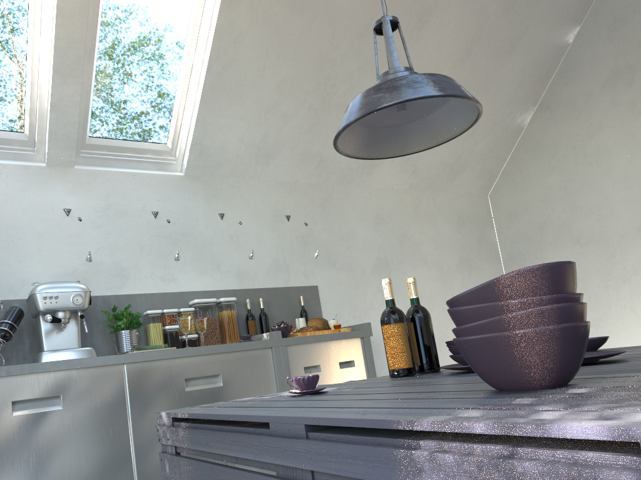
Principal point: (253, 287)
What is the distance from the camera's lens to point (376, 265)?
484cm

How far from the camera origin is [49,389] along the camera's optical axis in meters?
2.84

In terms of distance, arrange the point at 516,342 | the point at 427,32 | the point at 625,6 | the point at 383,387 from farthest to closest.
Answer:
the point at 625,6 > the point at 427,32 > the point at 383,387 > the point at 516,342

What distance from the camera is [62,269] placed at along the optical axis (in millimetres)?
3528

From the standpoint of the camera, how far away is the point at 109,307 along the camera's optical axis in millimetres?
3616

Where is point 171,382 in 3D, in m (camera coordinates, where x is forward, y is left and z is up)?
(3.16, 0.48, -0.56)

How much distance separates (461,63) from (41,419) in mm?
4216

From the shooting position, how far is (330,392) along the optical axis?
1.58 meters

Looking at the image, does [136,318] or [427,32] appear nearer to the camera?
[136,318]

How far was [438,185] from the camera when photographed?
5.37 metres

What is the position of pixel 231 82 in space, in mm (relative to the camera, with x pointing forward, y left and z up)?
(3803, 135, 1422)

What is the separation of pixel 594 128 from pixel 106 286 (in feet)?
14.5

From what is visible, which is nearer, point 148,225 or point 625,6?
point 148,225

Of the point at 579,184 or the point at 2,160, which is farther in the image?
the point at 579,184

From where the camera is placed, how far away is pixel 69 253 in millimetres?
3567

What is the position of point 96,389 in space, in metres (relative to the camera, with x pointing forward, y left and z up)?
(2.96, 0.85, -0.55)

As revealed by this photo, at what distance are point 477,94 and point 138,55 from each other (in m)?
3.03

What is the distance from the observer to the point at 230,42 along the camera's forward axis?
11.9 ft

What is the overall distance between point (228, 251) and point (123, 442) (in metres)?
1.70

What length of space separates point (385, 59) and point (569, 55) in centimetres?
204

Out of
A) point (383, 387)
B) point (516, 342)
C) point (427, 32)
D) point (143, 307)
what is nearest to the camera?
point (516, 342)

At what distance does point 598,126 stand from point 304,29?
9.44 feet

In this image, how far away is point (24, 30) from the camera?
325 cm
